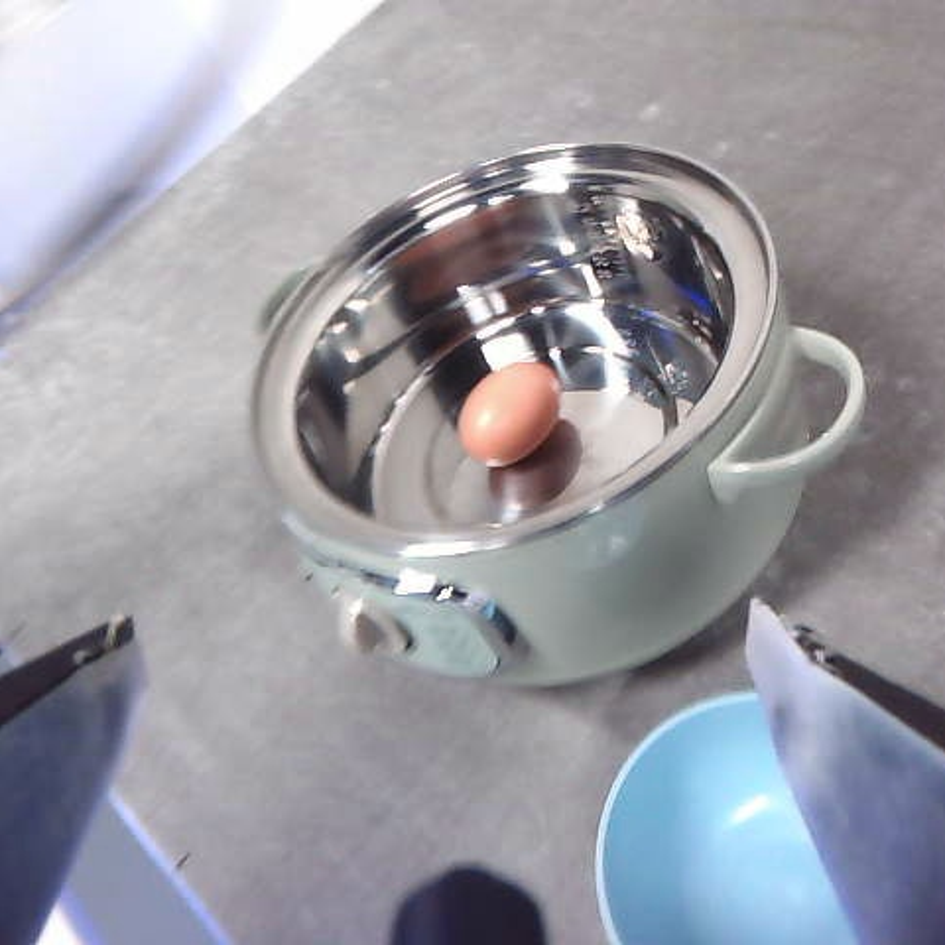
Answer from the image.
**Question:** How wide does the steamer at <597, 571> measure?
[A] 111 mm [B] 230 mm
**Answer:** [B]

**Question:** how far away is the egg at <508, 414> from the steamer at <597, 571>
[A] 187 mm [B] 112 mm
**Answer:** [B]

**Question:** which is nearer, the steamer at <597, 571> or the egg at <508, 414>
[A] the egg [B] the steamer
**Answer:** [B]

